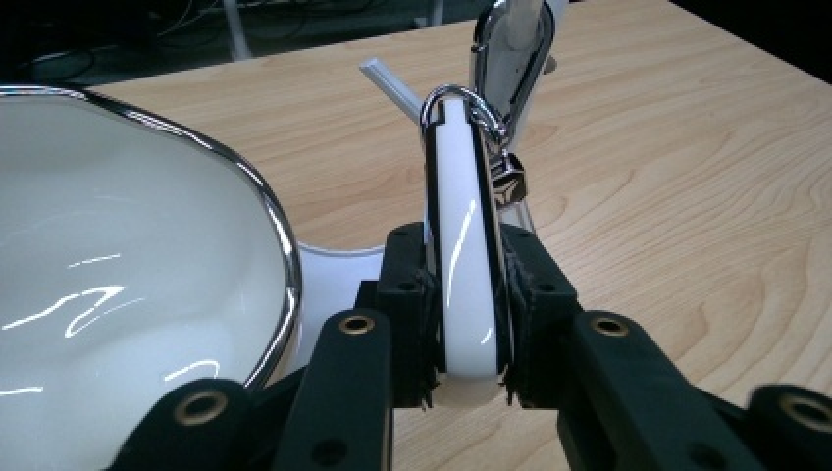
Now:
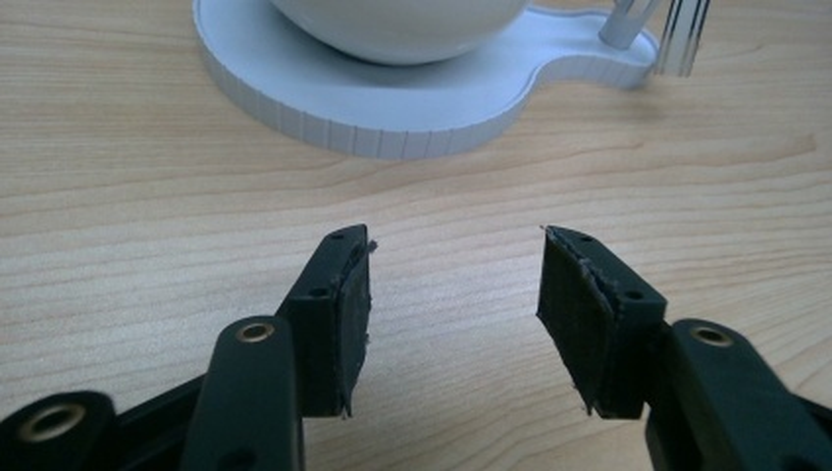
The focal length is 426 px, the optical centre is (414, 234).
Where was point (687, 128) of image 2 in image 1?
hidden
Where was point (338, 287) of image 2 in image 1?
on the gripper
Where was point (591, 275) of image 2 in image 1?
on the gripper
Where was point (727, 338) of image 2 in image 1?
on the gripper
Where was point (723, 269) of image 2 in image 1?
out of view
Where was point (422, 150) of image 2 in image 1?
out of view
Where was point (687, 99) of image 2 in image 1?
hidden
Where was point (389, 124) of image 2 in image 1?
out of view
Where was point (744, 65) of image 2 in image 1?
[617, 214]
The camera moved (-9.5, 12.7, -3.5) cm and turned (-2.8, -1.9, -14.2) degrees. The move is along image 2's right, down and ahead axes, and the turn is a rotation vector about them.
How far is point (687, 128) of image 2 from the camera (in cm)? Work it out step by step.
Same point in image 1: hidden, so can't triangulate
Depth ~ 23.8 cm
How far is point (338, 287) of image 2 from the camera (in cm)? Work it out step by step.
Same point in image 1: it moves with the camera, so can't triangulate
Depth ~ 7.6 cm
